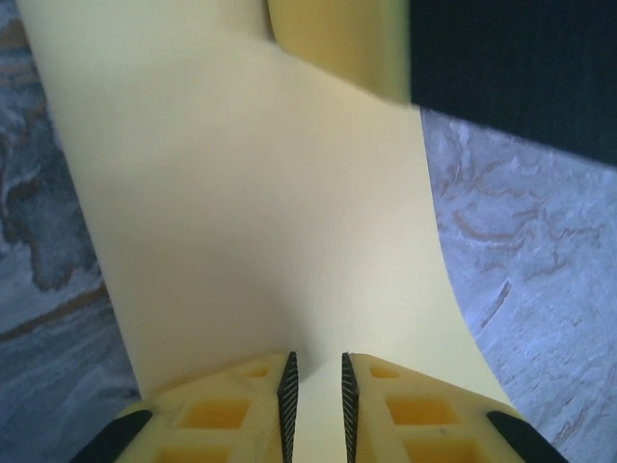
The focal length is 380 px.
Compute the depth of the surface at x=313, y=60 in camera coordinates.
around 7.0 cm

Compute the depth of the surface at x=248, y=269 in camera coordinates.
around 8.5 cm

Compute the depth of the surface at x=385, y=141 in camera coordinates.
around 10.5 cm

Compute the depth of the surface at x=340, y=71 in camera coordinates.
around 6.4 cm

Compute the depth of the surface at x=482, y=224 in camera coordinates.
around 13.9 cm

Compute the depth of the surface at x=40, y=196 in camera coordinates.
around 6.2 cm

